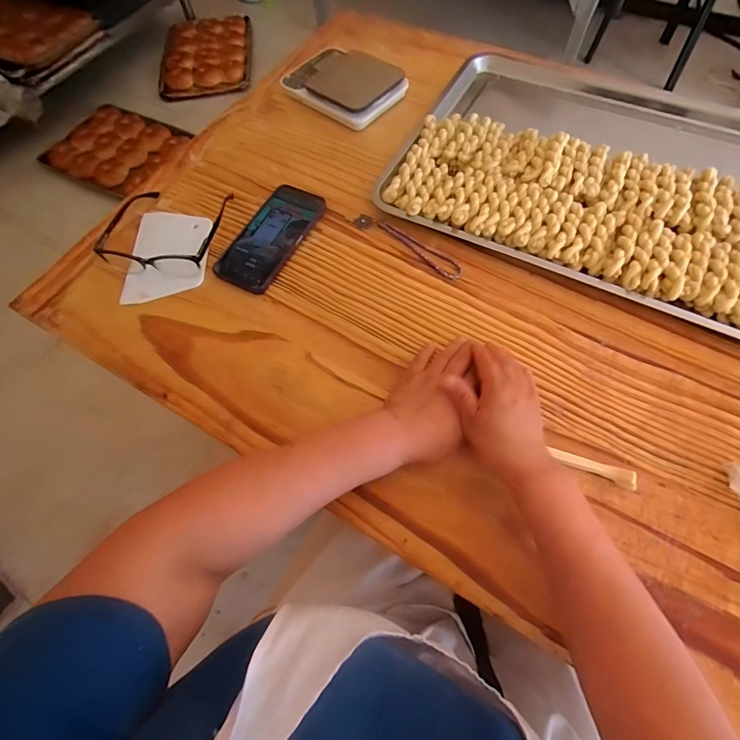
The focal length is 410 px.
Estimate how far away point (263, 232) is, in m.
0.521
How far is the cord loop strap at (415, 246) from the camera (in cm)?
51.6
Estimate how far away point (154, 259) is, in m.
0.501
